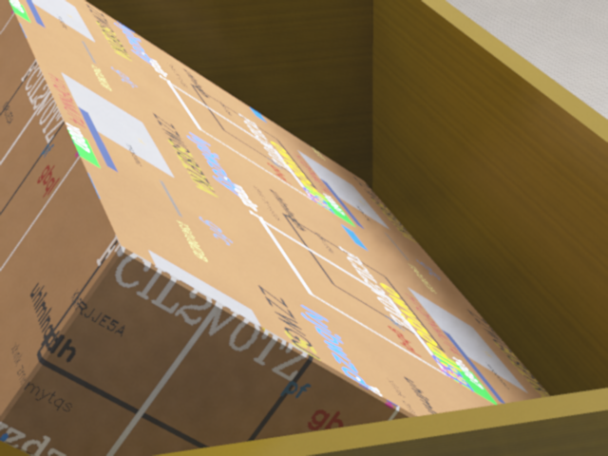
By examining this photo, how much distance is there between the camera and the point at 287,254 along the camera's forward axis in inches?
18.30

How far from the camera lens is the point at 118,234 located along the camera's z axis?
364 millimetres

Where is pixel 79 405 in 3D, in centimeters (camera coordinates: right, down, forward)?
(-4.8, 3.8, 36.7)

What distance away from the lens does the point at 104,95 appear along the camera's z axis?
0.499 m

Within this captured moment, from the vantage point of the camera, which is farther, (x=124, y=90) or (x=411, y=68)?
(x=411, y=68)

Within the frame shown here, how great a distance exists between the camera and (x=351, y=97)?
0.754m

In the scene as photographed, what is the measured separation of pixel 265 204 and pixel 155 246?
0.137 m

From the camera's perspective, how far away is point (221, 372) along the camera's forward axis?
1.227ft

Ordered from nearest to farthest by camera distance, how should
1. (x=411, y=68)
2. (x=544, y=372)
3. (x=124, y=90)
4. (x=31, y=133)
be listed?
(x=31, y=133)
(x=124, y=90)
(x=544, y=372)
(x=411, y=68)

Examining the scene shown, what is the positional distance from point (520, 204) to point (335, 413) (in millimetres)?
230

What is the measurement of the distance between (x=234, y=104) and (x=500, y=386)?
21.0 centimetres

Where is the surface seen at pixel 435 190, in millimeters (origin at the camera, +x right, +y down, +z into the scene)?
(53, -15, 688)

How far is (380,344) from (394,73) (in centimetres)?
30.0

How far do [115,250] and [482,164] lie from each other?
29.5 centimetres

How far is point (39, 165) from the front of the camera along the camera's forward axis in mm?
429

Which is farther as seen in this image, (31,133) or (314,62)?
(314,62)

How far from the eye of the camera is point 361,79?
29.61 inches

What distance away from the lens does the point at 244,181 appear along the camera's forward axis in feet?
1.713

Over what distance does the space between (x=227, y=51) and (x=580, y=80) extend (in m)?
2.861

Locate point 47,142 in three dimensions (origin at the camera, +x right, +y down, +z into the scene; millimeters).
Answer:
(-65, -22, 433)

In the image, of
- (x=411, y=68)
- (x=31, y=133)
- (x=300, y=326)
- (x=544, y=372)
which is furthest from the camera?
(x=411, y=68)

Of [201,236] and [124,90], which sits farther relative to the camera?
[124,90]

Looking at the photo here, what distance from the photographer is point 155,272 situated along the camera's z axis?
0.361 metres
